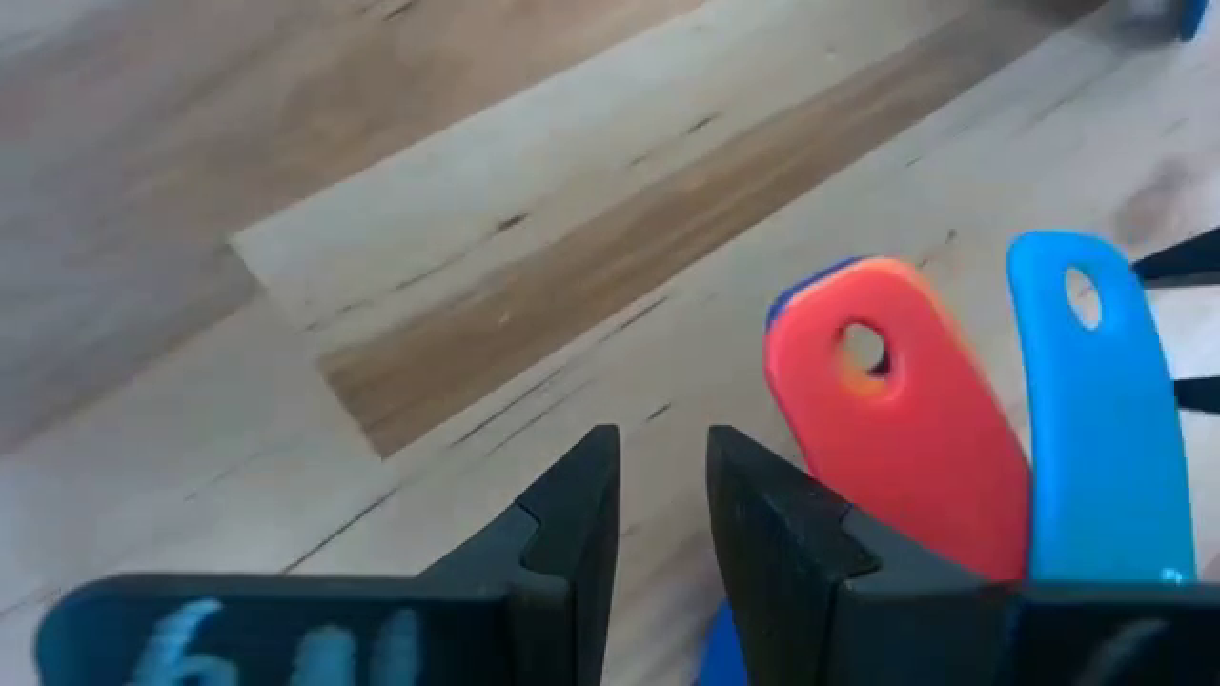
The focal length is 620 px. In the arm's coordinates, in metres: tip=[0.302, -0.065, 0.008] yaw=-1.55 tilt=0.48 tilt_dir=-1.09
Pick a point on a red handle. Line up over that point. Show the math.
Red handle: at (906, 429)
Where the gripper would land: (619, 426)
Offset right in the image: about 0.019 m
Offset up in the image: about 0.010 m
Image right, in the arm's axes = (cos(yaw), sin(yaw)) = (cos(-1.55), sin(-1.55)) = (0.021, -1.000)
Image up, in the arm's axes = (-sin(yaw), cos(yaw)) = (1.000, 0.021)
Move = offset right * image right + offset up * image up = 0.019 * (0.021, -1.000) + 0.010 * (1.000, 0.021) = (0.010, -0.019) m
Goal = tip + move = (0.302, -0.065) + (0.010, -0.019) = (0.312, -0.084) m
Length of the move = sqrt(0.010^2 + (-0.019)^2) = 0.021 m
Lined up to begin with (within 0.02 m)? 0.021 >= 0.02, so no
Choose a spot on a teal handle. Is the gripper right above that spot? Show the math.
Teal handle: at (1091, 408)
Where the gripper would land: (619, 426)
Offset right in the image: about 0.051 m
Offset up in the image: about 0.011 m
Image right, in the arm's axes = (cos(yaw), sin(yaw)) = (cos(-1.55), sin(-1.55)) = (0.021, -1.000)
Image up, in the arm's axes = (-sin(yaw), cos(yaw)) = (1.000, 0.021)
Move = offset right * image right + offset up * image up = 0.051 * (0.021, -1.000) + 0.011 * (1.000, 0.021) = (0.012, -0.051) m
Goal = tip + move = (0.302, -0.065) + (0.012, -0.051) = (0.314, -0.116) m
Length of the move = sqrt(0.012^2 + (-0.051)^2) = 0.052 m
Lined up (within 0.02 m)? 0.052 >= 0.02, so no
